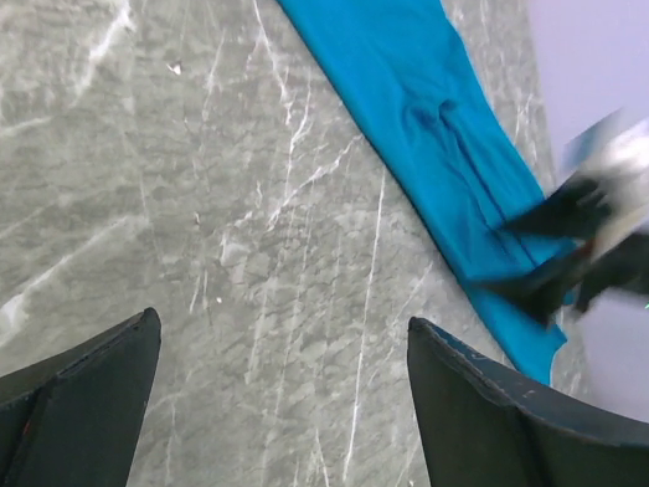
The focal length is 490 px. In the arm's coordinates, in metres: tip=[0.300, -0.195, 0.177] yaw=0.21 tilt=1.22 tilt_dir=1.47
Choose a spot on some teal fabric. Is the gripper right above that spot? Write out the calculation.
Teal fabric: pixel (375, 27)
Where the gripper would land: (100, 347)
Gap right in the picture ≈ 0.217 m
Gap up in the picture ≈ 0.313 m
Picture right, in the arm's axes = (cos(yaw), sin(yaw)) = (cos(0.21), sin(0.21)) = (0.978, 0.208)
Picture up, in the arm's axes = (-sin(yaw), cos(yaw)) = (-0.208, 0.978)
Move = gap right × picture right + gap up × picture up = 0.217 × (0.978, 0.208) + 0.313 × (-0.208, 0.978) = (0.147, 0.351) m
New position = tip + move = (0.300, -0.195) + (0.147, 0.351) = (0.447, 0.156) m
Distance to move = √(0.147² + 0.351²) = 0.381 m
Lined up (within 0.02 m)? 0.381 ≥ 0.02, so no
